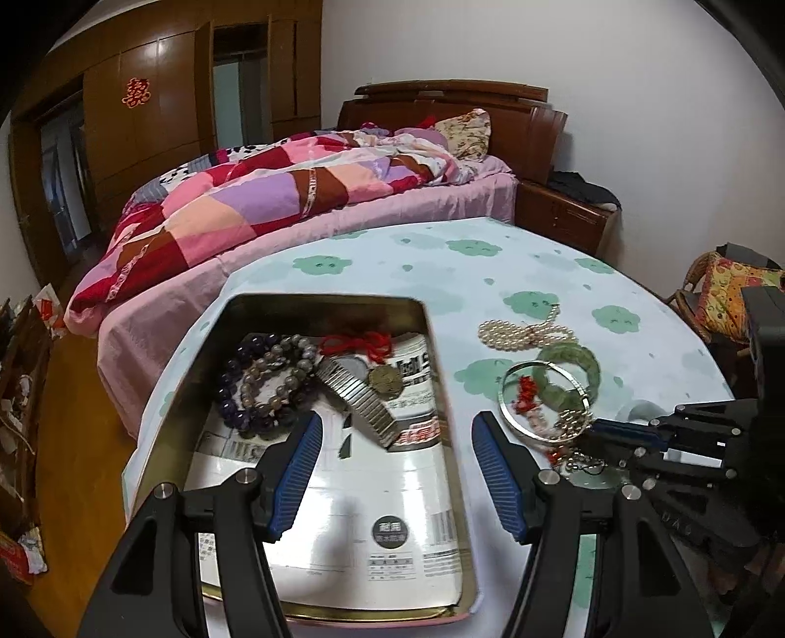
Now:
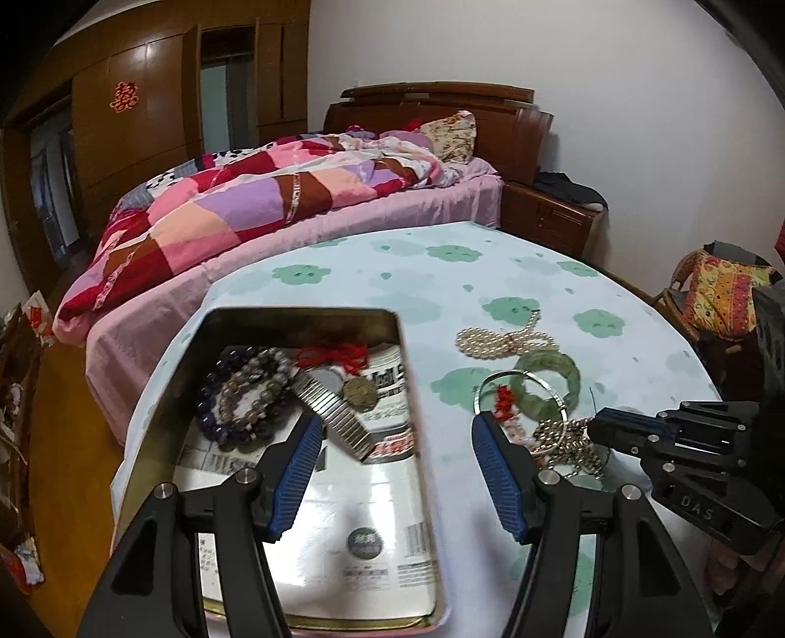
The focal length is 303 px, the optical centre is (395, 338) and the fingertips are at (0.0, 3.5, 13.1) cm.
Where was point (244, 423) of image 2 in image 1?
[267, 409]
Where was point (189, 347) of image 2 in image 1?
[210, 334]
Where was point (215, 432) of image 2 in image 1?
[236, 419]
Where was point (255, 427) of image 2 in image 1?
[279, 414]
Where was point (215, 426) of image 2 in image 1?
[236, 413]
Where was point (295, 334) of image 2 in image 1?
[318, 322]
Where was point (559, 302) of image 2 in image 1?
[577, 297]
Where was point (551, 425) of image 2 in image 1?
[573, 415]
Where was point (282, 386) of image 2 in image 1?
[306, 373]
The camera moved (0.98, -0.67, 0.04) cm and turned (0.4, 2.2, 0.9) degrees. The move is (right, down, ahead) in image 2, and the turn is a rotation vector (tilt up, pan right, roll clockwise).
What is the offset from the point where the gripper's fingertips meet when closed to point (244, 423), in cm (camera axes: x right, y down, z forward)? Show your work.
Same point in image 1: (267, 409)
Lens distortion: too large to triangulate
Estimated depth ≈ 16.1 cm
Right of the camera ≈ -9.2 cm
Down from the camera ≈ 5.1 cm
Offset = (right, down, depth) - fingertips = (-9.2, 5.1, 16.1) - (0.0, 3.5, 13.1) = (-9.2, 1.6, 3.0) cm
Would closing now pinch that exact spot? no
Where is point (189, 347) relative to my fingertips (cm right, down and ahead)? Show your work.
Same point in image 1: (210, 334)
Lens distortion: too large to triangulate
Estimated depth ≈ 16.7 cm
Right of the camera ≈ -13.7 cm
Down from the camera ≈ 0.6 cm
Offset = (right, down, depth) - fingertips = (-13.7, 0.6, 16.7) - (0.0, 3.5, 13.1) = (-13.7, -2.9, 3.6) cm
Would closing now pinch that exact spot? no
